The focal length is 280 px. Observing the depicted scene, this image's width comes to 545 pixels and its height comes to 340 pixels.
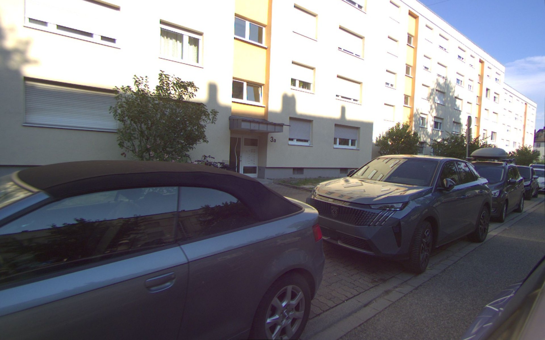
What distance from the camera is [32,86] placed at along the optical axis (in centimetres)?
852

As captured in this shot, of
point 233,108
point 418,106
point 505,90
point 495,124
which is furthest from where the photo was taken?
point 505,90

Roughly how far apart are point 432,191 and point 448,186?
1.09 ft

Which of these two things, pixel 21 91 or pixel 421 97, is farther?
pixel 421 97

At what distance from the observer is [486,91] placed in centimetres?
3783

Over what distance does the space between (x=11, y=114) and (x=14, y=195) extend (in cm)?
932

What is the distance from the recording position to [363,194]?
402cm

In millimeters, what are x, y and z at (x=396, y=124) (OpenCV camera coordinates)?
(11267, -3626, 24960)

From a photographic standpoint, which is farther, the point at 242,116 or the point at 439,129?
the point at 439,129

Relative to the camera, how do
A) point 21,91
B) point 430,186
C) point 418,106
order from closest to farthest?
1. point 430,186
2. point 21,91
3. point 418,106

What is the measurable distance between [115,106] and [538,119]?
8993cm

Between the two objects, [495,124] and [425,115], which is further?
[495,124]

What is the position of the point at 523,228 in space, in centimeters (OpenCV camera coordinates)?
(623, 145, 688)

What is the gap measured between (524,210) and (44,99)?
15.9m

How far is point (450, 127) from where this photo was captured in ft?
104

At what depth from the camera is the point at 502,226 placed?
23.1ft

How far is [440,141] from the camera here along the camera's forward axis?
1050 inches

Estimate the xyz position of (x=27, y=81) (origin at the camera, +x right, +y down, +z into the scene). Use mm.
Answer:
(-7212, -2453, 8401)

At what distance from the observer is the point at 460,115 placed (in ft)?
109

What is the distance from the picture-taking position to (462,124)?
34.1 metres

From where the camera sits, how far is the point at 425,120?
96.9 feet

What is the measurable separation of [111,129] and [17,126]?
2.45 m

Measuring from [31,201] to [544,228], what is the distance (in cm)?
976
